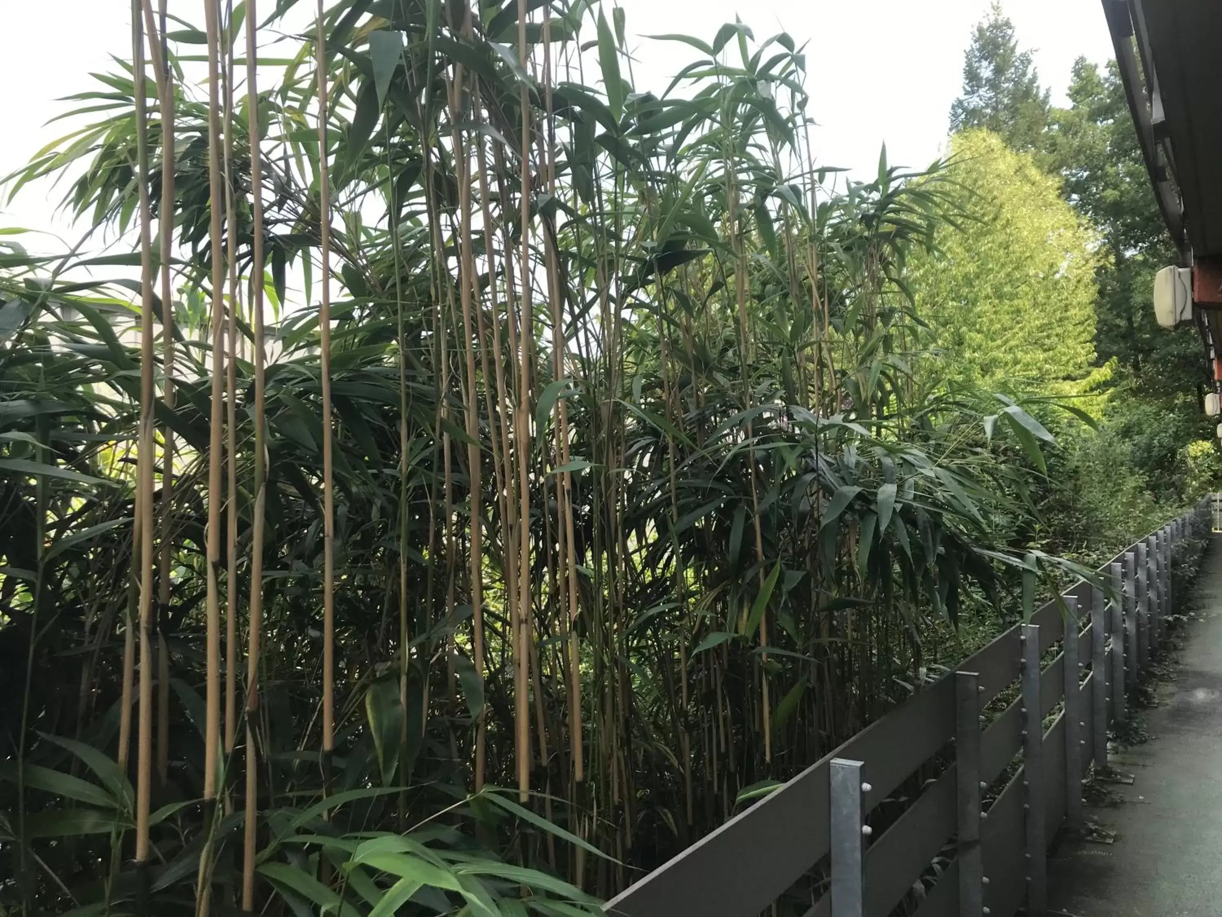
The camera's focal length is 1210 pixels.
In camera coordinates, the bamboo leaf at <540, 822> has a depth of 5.2 ft.
